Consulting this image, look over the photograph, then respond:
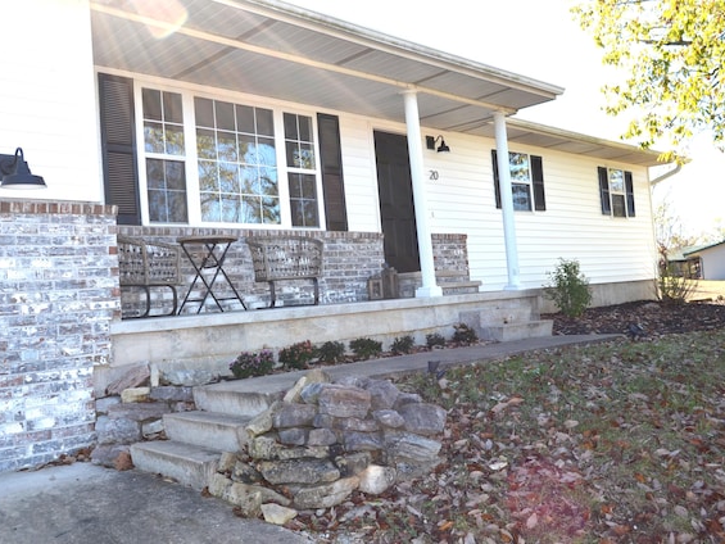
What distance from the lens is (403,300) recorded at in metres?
6.72

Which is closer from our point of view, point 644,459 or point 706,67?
point 644,459

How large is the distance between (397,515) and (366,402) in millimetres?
754

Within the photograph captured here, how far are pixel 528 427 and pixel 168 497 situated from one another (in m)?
2.13

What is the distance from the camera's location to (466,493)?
3.26 m

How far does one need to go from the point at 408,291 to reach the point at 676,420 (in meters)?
4.93

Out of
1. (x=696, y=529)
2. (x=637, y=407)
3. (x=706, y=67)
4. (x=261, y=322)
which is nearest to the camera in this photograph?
(x=696, y=529)

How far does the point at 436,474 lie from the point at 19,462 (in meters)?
2.91

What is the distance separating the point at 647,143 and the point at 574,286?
2.66 m

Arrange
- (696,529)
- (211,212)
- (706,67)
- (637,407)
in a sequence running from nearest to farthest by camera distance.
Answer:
(696,529) → (637,407) → (211,212) → (706,67)

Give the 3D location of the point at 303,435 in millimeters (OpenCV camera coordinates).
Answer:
(-330, 913, 3561)

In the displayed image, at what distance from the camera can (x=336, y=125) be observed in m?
8.31

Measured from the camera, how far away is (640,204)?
14186 mm

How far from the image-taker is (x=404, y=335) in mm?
6755

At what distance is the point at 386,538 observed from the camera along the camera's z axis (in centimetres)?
298

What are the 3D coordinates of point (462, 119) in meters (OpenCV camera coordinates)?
(1.45, -2.21, 9.30)

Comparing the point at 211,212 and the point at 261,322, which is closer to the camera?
the point at 261,322

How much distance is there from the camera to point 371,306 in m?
6.38

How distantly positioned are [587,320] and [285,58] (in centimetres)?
581

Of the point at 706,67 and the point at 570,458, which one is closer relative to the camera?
the point at 570,458

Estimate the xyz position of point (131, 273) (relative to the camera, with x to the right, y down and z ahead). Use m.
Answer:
(-1.98, 0.02, 5.46)

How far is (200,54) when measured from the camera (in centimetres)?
617

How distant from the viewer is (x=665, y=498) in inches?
125
